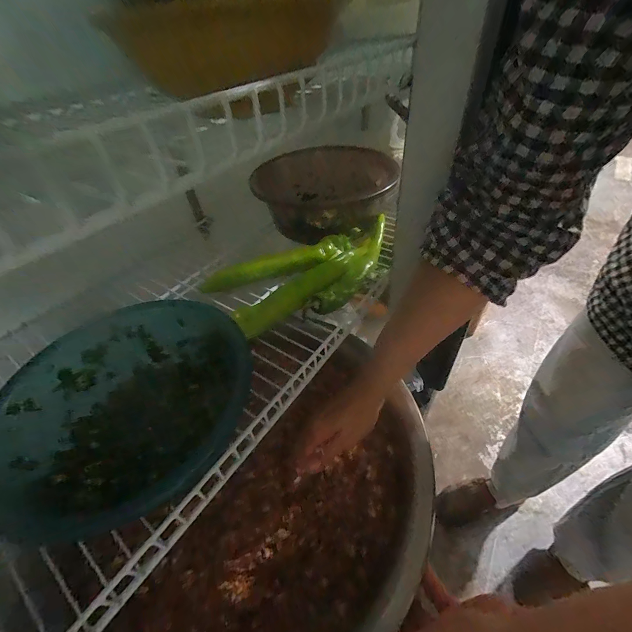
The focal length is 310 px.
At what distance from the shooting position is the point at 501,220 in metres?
0.253

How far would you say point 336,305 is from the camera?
424 mm

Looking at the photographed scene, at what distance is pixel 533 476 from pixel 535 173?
2.486ft

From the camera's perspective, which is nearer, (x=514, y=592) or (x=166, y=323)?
(x=166, y=323)

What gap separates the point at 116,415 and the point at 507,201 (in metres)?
0.426

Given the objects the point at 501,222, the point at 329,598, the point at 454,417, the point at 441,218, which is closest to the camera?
the point at 501,222

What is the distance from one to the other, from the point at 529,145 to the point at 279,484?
0.414m

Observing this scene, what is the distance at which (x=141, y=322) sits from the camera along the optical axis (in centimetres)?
35.7

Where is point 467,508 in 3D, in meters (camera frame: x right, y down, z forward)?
(0.386, 0.491, 0.792)

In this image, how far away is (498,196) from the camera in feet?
0.805

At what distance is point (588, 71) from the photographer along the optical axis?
0.178 metres

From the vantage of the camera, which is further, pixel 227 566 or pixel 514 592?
pixel 514 592

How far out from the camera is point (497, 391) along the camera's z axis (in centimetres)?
107.8

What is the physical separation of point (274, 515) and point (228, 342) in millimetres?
210

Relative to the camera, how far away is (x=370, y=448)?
0.409m

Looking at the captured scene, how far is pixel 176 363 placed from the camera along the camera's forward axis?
0.374 meters

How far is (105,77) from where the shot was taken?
0.323 meters

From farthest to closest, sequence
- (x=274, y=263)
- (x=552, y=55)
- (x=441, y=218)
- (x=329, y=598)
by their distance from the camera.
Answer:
(x=274, y=263)
(x=329, y=598)
(x=441, y=218)
(x=552, y=55)

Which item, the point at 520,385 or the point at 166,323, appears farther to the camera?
the point at 520,385

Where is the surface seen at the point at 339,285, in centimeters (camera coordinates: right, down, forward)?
(3.4, -4.3, 44.1)

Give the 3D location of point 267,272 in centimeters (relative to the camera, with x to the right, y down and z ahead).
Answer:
(-7.5, -6.7, 47.8)

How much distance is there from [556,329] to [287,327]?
1.289 m

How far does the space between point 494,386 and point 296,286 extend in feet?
3.220
